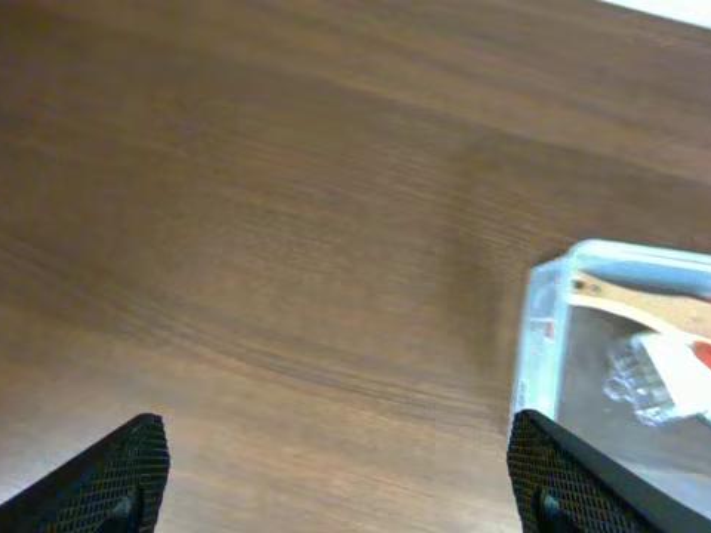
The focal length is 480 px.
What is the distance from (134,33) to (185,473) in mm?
404

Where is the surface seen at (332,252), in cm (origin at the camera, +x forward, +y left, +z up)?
(43.0, 2.1, 1.3)

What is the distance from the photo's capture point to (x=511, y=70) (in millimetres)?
452

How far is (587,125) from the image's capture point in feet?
1.48

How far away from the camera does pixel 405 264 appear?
0.43 meters

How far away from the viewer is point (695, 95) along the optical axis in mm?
457

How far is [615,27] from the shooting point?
1.508 feet

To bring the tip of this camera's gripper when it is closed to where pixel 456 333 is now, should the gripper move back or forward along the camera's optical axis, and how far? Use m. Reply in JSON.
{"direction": "forward", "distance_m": 0.333}

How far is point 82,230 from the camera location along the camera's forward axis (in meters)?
0.42

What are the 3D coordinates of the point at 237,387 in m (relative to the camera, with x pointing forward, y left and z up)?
(0.417, 0.103, -0.105)

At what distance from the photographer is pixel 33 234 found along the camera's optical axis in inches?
16.62

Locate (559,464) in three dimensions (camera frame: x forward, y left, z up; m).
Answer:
(0.078, -0.033, -0.032)

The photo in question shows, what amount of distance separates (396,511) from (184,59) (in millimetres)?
449

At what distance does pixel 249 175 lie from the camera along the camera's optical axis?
43.4cm

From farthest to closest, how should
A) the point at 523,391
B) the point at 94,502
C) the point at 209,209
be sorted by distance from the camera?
the point at 209,209 > the point at 523,391 > the point at 94,502

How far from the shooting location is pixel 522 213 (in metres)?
0.44

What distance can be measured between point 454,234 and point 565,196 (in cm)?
10.9

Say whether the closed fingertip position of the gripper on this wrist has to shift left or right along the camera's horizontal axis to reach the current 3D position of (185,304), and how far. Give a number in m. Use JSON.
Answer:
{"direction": "left", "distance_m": 0.147}

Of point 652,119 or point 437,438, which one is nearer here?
point 437,438

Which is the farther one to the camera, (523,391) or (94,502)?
(523,391)

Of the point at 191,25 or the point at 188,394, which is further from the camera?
the point at 191,25

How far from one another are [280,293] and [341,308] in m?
0.06

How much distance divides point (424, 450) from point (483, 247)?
0.19 meters

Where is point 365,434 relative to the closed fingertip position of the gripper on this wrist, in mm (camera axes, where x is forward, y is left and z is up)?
(323, -12, -112)

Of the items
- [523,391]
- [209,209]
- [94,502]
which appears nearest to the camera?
[94,502]

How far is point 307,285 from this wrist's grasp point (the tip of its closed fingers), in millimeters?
335

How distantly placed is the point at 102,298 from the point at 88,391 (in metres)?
0.08
